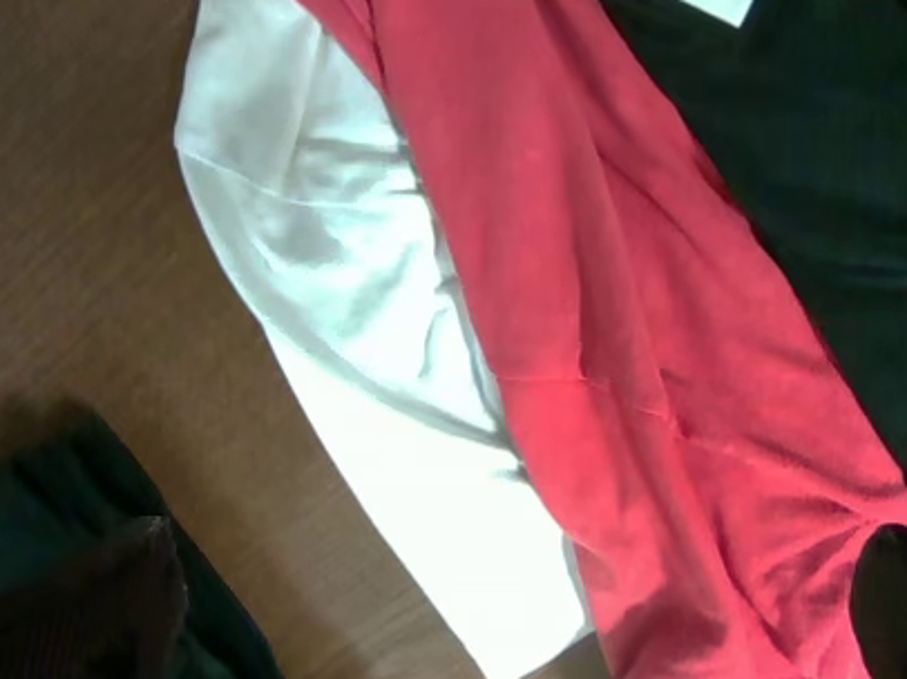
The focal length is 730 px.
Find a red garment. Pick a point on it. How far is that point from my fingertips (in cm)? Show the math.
Where the fingertips would meet: pixel (514, 560), depth ≈ 9.5 cm
Red garment: pixel (713, 474), depth ≈ 22.6 cm
Ahead = object depth − fingertip depth = 22.6 − 9.5 = 13.1 cm
Right of the fingertips ≈ 6.2 cm
Down from the fingertips ≈ 2.2 cm
Total distance = √(ahead² + right² + down²) = √(13.1² + 6.2² + 2.2²) = 14.7 cm
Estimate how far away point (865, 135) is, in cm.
20.4
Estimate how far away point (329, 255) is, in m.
0.236
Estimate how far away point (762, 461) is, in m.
0.223
